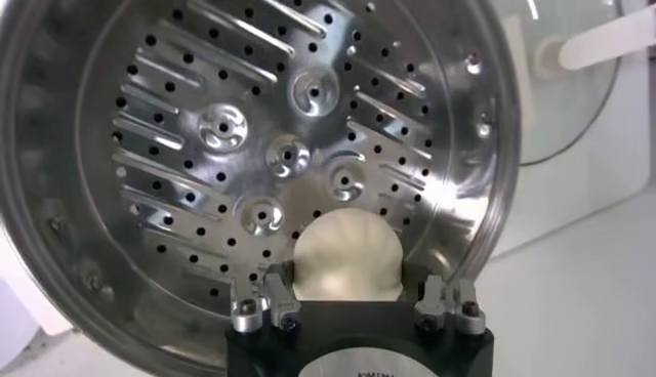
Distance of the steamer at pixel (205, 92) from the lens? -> ~23.7 cm
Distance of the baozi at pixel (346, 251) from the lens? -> ~22.6 cm
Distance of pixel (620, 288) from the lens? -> ~40.1 cm
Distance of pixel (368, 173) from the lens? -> ~28.0 cm
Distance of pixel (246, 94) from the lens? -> ~24.4 cm
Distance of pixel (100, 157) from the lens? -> ~23.0 cm
